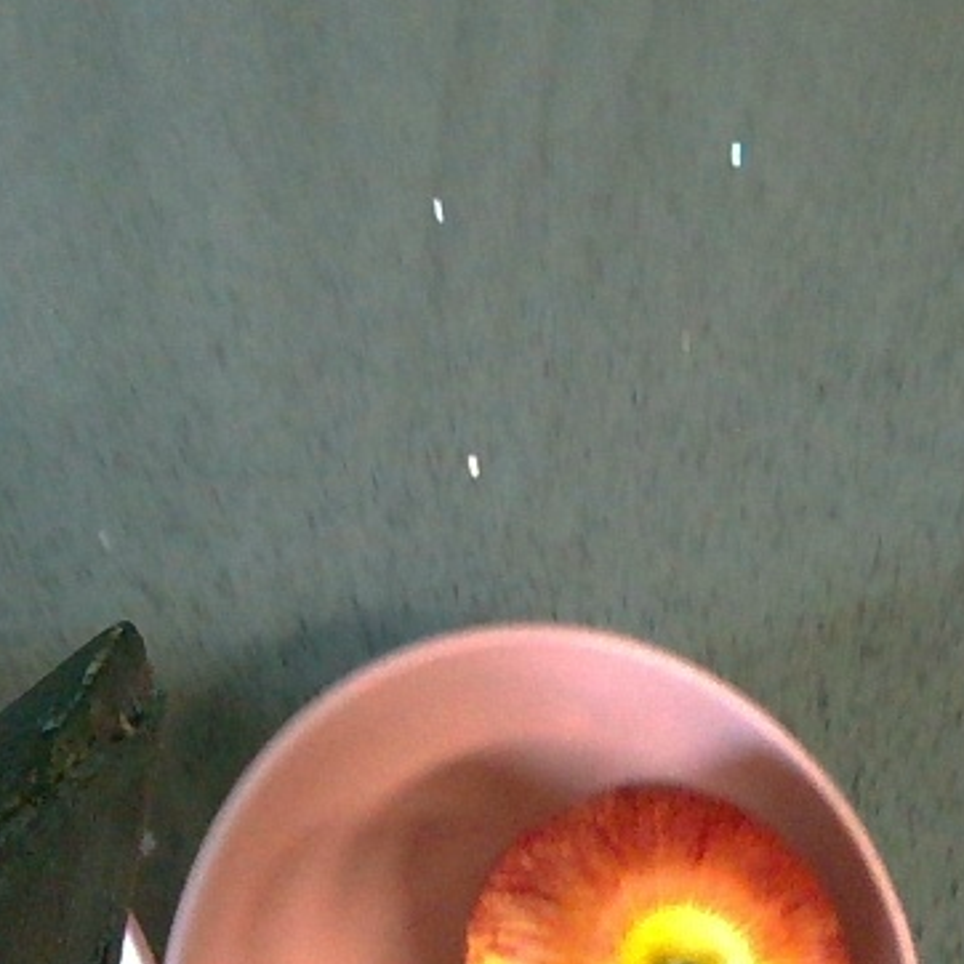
I need the approach-axis distance from the fingertips to the bowl at (352,850). Use cm.
=> Approx. 7 cm.
What's the lateral misalignment of the bowl at (352,850) relative to the jaws in cm?
=> Left 4 cm.
The apple is to the right of the end effector, true?
=> Yes.
What distance along the pointing axis separates the jaws from the apple in cm?
=> Approx. 4 cm.
What is the up/down distance the TCP must travel in the tool frame to align with the apple in cm?
=> Down 10 cm.
